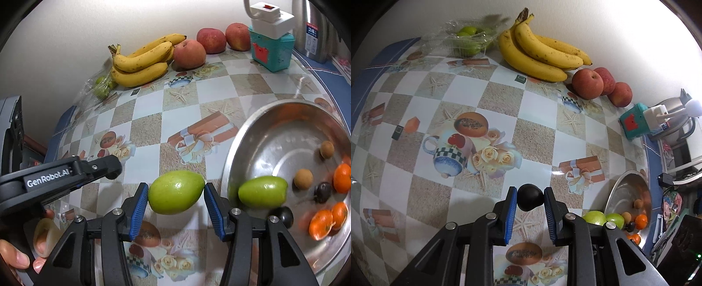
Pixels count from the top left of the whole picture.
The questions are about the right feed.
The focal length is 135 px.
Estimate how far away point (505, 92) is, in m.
0.212
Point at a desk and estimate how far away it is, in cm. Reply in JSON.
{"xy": [537, 141], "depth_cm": 20.7}
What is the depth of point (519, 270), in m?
0.142
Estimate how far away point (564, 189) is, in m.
0.199
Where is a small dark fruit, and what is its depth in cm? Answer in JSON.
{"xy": [530, 200], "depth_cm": 11.7}
